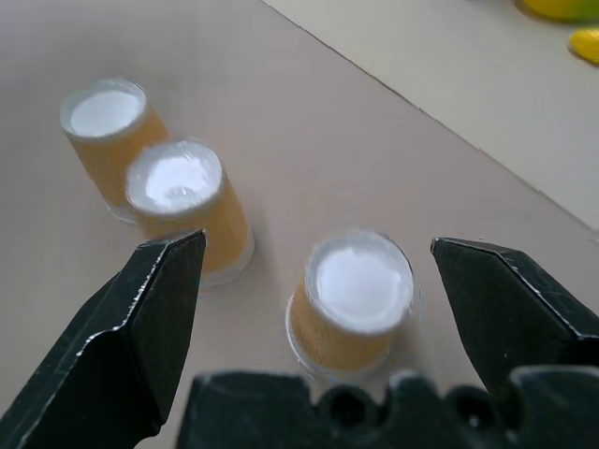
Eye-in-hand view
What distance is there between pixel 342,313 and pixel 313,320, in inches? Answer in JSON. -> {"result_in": 0.9}
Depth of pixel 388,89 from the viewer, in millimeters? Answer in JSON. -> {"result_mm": 362}
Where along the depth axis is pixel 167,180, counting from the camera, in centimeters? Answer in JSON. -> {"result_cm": 19.6}
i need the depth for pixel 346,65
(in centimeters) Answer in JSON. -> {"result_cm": 37.7}
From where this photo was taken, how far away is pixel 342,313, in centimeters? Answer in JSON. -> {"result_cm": 16.6}
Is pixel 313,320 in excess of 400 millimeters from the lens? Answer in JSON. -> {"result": false}
